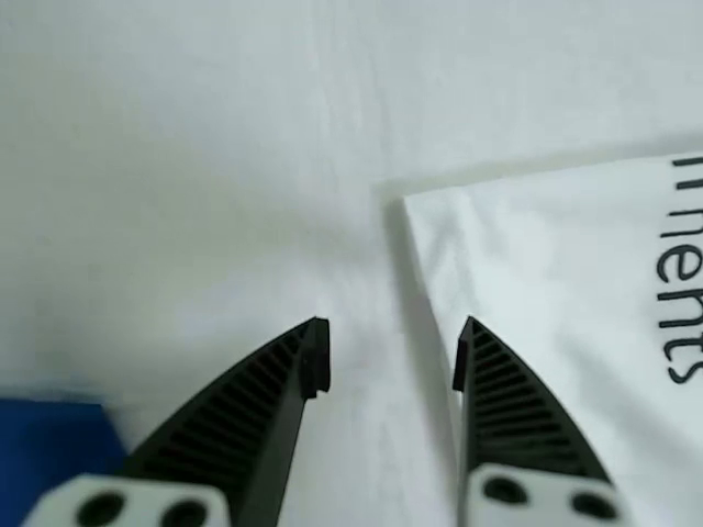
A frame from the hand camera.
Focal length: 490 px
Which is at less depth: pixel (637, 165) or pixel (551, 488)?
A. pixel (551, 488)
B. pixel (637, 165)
A
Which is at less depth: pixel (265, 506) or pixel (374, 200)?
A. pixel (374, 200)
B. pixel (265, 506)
B
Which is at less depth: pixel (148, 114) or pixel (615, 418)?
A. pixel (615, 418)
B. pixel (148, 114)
B
